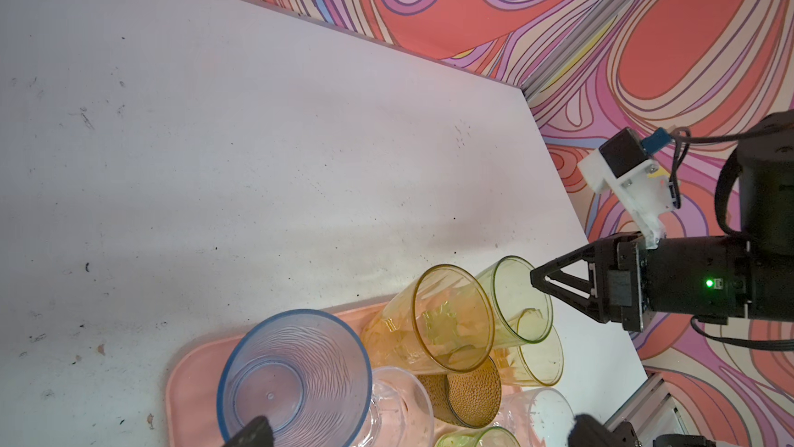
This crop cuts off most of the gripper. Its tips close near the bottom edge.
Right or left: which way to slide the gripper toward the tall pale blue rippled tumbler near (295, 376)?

left

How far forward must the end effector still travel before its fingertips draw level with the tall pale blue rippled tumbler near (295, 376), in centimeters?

15.7 centimeters

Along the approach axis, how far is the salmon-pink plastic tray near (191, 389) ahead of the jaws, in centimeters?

12.4 centimeters

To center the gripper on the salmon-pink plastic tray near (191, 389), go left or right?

left

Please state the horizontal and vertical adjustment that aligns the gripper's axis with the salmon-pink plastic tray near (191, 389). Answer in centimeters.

18.9 centimeters to the left and 11.7 centimeters down

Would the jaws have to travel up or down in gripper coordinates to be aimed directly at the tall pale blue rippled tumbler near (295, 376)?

down

